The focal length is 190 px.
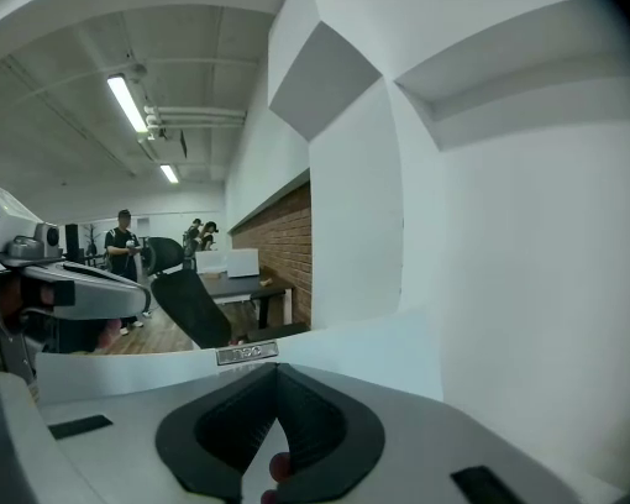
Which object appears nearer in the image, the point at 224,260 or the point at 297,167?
the point at 297,167

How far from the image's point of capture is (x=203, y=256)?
70.04 inches

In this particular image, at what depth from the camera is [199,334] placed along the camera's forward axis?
716 millimetres

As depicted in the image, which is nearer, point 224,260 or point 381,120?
point 381,120

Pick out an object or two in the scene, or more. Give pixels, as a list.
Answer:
- white lid (360,350)
- small label plate (250,352)

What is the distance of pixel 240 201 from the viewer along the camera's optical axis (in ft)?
8.38

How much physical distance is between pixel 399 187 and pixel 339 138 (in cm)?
28.5

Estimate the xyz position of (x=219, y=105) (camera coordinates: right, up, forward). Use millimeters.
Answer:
(-1249, 2120, 2086)

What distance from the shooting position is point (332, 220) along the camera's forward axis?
609mm

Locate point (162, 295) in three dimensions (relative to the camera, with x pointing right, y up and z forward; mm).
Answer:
(-635, -174, 608)

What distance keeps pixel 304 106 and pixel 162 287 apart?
914 millimetres

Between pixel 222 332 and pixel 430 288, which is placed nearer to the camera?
pixel 430 288

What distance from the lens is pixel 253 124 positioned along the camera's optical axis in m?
1.71

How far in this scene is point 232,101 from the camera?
207.1 cm

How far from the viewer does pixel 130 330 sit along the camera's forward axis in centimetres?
162.9

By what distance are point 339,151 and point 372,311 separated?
1.567 feet

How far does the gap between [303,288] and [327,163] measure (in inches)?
33.35

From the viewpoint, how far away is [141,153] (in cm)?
294.0
